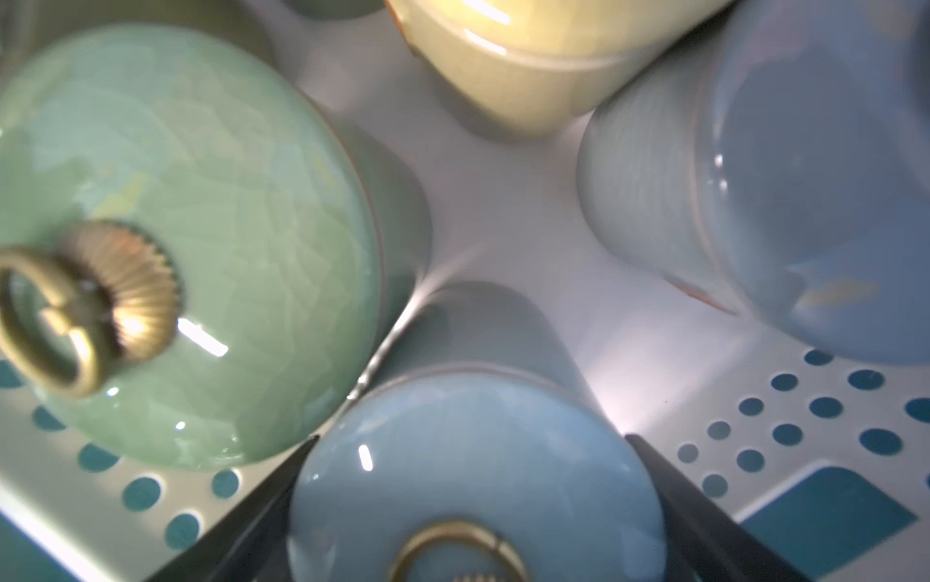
If the end effector should aim straight at the green canister near x=192, y=241, what in-plane move is needed? Roughly is fine. Spell it out.
Left: four centimetres and up: seven centimetres
Estimate the camera's range to the slot handle near x=826, y=519. Roughly is fine. Spell it out.
Ten centimetres
Camera view: the yellow canister near x=528, y=59 left or right of the gripper?
Right
Measure the gap from the fingertips to the pale-blue tea canister near x=467, y=468. Roughly is fine. Spell it out.
Four centimetres
For alignment with the slot handle near x=826, y=519, would you move the gripper left or right?
Right
What up/down adjustment of the end effector, in its own frame, centers it on the yellow canister near x=528, y=59? Roughly is fine. Spell it out.
Up: nine centimetres
